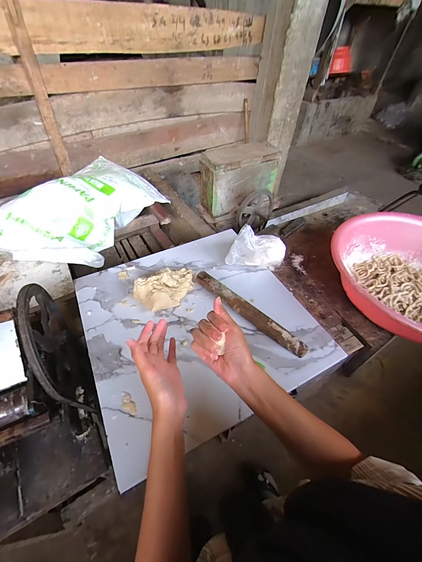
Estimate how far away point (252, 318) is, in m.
0.578
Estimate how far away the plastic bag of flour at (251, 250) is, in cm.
68.5
